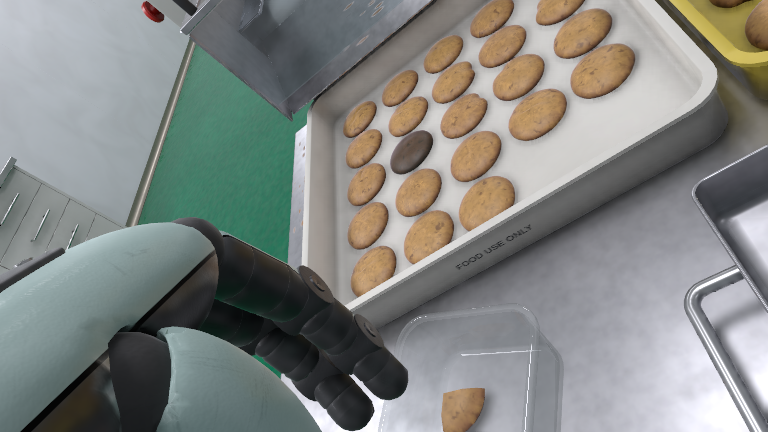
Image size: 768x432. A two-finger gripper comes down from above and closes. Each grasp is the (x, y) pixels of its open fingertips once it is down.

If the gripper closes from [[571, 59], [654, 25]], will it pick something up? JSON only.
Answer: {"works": false, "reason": "slips"}

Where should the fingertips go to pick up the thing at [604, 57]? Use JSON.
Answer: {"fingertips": [[593, 105], [612, 41]]}

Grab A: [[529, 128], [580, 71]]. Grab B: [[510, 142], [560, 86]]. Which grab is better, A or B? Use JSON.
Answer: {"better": "B", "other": "finger_hits_object"}

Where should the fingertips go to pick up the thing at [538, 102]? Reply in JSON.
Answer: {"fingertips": [[507, 118], [571, 115]]}

